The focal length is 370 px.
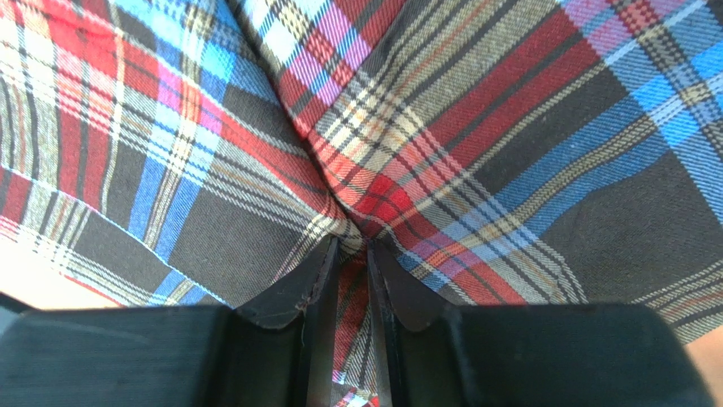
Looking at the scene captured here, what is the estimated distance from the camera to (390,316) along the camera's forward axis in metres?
0.073

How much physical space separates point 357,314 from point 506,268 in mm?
59

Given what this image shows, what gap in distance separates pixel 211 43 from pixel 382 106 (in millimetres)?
54

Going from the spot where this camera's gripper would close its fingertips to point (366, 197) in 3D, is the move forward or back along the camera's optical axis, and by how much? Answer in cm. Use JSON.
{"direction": "back", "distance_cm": 2.1}

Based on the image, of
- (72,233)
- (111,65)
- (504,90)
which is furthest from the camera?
(72,233)

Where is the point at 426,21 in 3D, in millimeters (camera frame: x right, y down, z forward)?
(19, -48, 97)

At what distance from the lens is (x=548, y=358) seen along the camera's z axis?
3.1 centimetres

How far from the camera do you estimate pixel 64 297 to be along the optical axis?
0.239 m

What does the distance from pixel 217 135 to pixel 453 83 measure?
79 mm

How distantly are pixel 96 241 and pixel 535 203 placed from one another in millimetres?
186

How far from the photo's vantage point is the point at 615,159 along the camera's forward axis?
106 millimetres

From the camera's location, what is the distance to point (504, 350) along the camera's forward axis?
3.2 centimetres

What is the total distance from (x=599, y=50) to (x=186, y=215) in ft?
0.483

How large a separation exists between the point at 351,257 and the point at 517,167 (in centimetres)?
6.7

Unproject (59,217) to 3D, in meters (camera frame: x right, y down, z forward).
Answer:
(-0.136, 0.007, 0.164)

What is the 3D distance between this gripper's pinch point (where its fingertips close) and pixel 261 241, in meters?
0.037

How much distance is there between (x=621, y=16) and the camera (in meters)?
0.089

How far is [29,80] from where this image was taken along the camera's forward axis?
0.132 metres

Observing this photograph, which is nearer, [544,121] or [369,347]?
[544,121]

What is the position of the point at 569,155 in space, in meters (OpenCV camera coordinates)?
(0.063, -0.014, 0.107)

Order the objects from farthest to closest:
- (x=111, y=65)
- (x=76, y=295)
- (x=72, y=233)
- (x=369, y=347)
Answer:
1. (x=76, y=295)
2. (x=72, y=233)
3. (x=369, y=347)
4. (x=111, y=65)

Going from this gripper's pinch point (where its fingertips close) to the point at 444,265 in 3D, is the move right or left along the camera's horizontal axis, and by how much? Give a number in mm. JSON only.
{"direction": "right", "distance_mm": 34}

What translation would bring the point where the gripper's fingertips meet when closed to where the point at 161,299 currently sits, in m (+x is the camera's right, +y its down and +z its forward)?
(-0.095, 0.030, 0.027)

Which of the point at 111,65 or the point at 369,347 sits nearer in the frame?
the point at 111,65

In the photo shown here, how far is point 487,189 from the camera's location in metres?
0.118

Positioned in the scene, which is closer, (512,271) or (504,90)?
(504,90)

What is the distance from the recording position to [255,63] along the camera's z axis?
11.1 centimetres
